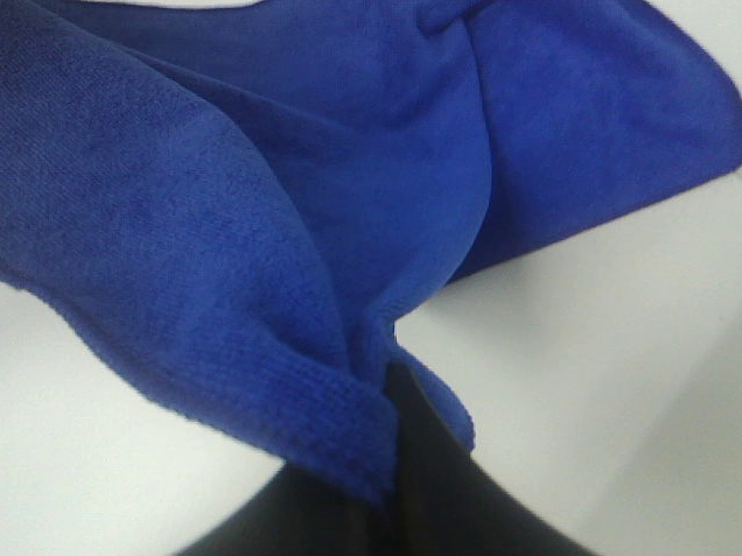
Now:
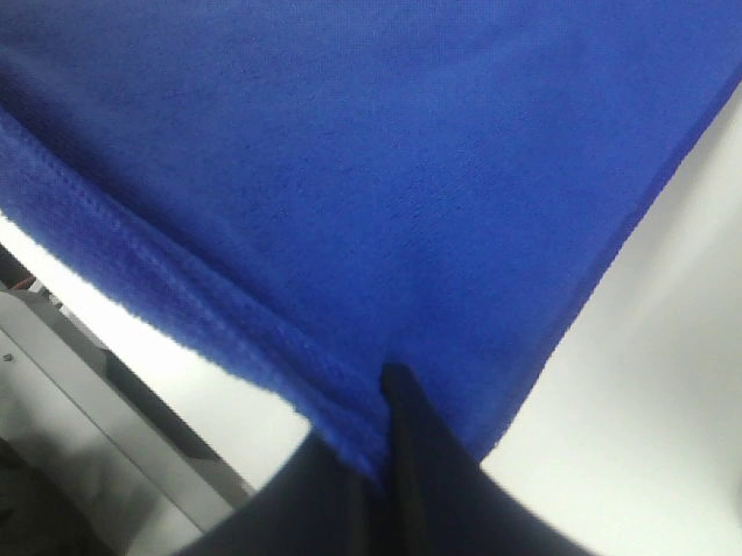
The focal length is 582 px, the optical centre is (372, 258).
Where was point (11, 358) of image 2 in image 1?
out of view
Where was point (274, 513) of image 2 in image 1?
on the gripper
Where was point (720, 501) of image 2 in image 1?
out of view
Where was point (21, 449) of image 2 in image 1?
out of view
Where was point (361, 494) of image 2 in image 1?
on the gripper
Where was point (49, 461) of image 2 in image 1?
out of view
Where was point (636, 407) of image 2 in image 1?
out of view
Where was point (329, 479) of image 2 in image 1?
on the gripper
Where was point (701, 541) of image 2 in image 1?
out of view
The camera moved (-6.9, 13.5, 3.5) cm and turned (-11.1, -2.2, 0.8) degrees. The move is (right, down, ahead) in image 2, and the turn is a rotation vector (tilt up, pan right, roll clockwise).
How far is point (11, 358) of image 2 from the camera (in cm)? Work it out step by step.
Match in image 1: out of view, so can't triangulate
Depth by eye ~ 62.6 cm
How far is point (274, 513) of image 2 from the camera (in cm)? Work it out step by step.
Match in image 1: it moves with the camera, so can't triangulate
Depth by eye ~ 6.9 cm
